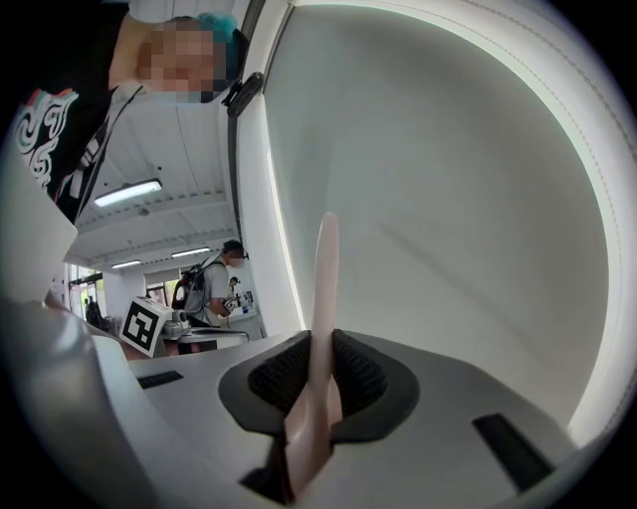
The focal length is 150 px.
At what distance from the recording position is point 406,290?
18.9cm

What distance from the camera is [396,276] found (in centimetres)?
20.2

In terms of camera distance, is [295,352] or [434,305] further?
[434,305]

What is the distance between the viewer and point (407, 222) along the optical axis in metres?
0.18

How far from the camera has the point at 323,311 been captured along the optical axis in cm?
10.3

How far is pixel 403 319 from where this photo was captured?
7.64 inches

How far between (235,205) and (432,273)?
3848mm

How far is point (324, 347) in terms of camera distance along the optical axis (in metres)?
0.10

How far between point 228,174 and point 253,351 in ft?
9.75

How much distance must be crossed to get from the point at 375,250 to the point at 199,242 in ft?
19.10

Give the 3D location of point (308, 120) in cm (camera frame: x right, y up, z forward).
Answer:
(-3.6, 40.4, 36.3)

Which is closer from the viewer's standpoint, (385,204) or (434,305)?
(434,305)

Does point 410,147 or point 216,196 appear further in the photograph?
point 216,196

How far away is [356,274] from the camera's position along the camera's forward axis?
0.28 meters

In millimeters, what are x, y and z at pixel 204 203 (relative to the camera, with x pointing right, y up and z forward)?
(-2514, 1125, 2707)

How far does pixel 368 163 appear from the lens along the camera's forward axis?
21.6 centimetres

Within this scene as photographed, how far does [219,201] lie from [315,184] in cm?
347.2

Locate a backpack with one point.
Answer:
[187,288]
